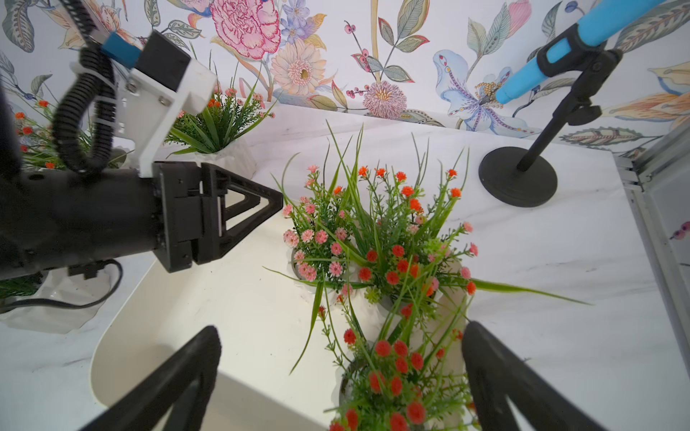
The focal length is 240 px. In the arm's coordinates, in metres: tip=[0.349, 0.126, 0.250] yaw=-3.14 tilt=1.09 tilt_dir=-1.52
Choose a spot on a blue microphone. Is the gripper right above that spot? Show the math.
Blue microphone: pixel (614, 14)
Where the gripper would land: (354, 378)
Offset right in the image ≈ 0.264 m
Offset up in the image ≈ 0.264 m
Image right, in the arm's axes = (cos(yaw), sin(yaw)) = (cos(-3.14), sin(-3.14)) = (-1.000, -0.002)
Image up, in the arm's axes = (-sin(yaw), cos(yaw)) = (0.002, -1.000)
Move = offset right × image right + offset up × image up = 0.264 × (-1.000, -0.002) + 0.264 × (0.002, -1.000) = (-0.263, -0.265) m
New position = tip + move = (0.349, 0.126) + (-0.263, -0.265) = (0.086, -0.139) m
Length of the move = √((-0.263)² + (-0.265)²) = 0.373 m
Lined up (within 0.02 m)? 0.373 ≥ 0.02, so no
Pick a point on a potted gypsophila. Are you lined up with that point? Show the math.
Potted gypsophila: pixel (212, 132)
Where the gripper would land: (354, 378)
Offset right in the image ≈ -0.197 m
Offset up in the image ≈ 0.273 m
Image right, in the arm's axes = (cos(yaw), sin(yaw)) = (cos(-3.14), sin(-3.14)) = (-1.000, -0.002)
Image up, in the arm's axes = (-sin(yaw), cos(yaw)) = (0.002, -1.000)
Move = offset right × image right + offset up × image up = -0.197 × (-1.000, -0.002) + 0.273 × (0.002, -1.000) = (0.198, -0.273) m
New position = tip + move = (0.349, 0.126) + (0.198, -0.273) = (0.547, -0.147) m
Length of the move = √(0.198² + (-0.273)²) = 0.337 m
Lined up (within 0.02 m)? 0.337 ≥ 0.02, so no
